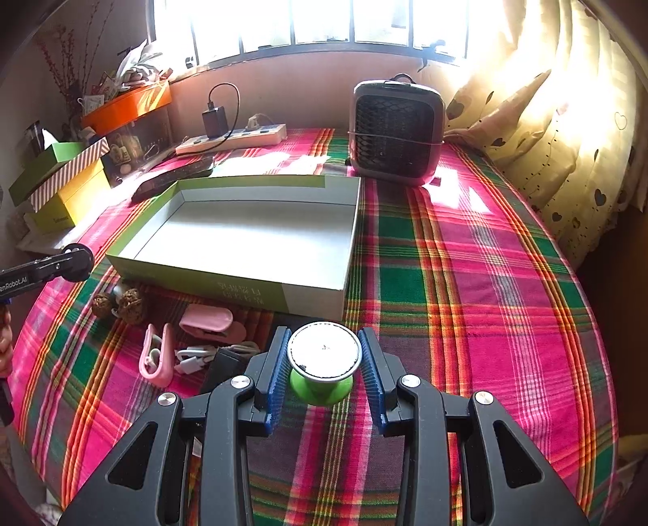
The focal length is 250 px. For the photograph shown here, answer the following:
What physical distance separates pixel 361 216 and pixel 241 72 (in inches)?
21.55

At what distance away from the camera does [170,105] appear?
0.514 metres

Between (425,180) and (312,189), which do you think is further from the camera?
(425,180)

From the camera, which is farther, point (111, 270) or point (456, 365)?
point (111, 270)

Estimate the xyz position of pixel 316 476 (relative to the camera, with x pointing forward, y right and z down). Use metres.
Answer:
(0.103, -0.003, 0.112)

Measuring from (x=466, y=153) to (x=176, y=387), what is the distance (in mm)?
589

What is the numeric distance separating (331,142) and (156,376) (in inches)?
17.91

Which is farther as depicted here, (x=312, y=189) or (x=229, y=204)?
(x=229, y=204)

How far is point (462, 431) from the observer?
5.8 cm

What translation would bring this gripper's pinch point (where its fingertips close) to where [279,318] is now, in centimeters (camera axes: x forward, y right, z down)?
(4.7, -3.2, -0.3)

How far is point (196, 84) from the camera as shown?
1.563 ft

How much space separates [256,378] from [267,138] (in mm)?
463

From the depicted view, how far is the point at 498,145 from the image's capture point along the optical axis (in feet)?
1.320

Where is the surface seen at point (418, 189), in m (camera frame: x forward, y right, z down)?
(0.293, 0.124, -0.107)

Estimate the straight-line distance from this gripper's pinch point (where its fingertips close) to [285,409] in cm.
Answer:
5.1

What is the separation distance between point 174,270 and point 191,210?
15.0 cm

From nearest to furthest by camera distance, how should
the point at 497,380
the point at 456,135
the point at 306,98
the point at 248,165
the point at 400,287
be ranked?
the point at 497,380, the point at 400,287, the point at 248,165, the point at 456,135, the point at 306,98

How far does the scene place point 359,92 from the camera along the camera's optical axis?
237 mm

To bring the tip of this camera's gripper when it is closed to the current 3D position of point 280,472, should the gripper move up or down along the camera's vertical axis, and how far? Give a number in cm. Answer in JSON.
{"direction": "down", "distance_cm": 7.6}

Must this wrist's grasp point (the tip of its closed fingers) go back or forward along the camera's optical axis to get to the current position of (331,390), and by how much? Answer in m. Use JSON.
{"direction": "back", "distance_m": 0.020}

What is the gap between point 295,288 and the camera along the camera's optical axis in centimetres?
15.1

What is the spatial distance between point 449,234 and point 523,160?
494 mm

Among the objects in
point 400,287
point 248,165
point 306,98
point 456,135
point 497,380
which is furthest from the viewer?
point 306,98

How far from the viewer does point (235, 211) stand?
27.1 cm

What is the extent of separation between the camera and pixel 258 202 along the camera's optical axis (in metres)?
0.278

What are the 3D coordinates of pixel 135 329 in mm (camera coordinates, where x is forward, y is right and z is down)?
(170, -163, 51)

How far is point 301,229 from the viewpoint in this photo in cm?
24.1
